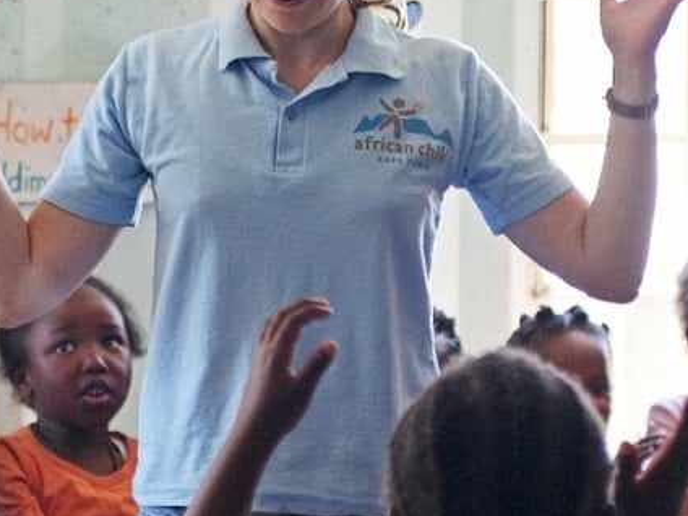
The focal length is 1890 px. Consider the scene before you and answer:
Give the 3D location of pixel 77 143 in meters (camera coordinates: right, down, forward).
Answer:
(-0.27, -0.12, 1.92)

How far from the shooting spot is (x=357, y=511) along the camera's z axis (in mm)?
1756

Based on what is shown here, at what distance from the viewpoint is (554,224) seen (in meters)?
1.90

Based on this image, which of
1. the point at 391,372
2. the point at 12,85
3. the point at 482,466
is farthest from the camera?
the point at 12,85

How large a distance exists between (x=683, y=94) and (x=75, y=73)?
4.20 ft

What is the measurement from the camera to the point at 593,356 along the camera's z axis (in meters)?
2.93

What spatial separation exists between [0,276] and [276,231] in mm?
289

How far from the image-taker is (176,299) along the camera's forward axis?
5.97ft

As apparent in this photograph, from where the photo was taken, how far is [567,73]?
12.7ft

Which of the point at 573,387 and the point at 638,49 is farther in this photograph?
the point at 638,49

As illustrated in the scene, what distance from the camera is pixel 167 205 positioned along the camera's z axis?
1.83 m

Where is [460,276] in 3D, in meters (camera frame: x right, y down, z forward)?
(0.23, 0.04, 3.70)

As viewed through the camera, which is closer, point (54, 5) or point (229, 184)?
point (229, 184)

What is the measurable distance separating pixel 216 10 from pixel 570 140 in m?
0.78

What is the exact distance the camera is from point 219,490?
147cm

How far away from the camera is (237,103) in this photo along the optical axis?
1.83 m

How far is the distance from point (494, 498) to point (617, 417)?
2558 mm

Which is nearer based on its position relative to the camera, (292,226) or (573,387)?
(573,387)

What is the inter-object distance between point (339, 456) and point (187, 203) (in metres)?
0.28

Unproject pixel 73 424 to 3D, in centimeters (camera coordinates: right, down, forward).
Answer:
(-39, 24, 274)

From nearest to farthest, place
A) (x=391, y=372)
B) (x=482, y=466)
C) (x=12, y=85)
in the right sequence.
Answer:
(x=482, y=466), (x=391, y=372), (x=12, y=85)

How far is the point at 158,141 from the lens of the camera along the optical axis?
1.85 m

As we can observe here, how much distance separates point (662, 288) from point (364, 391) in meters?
2.20
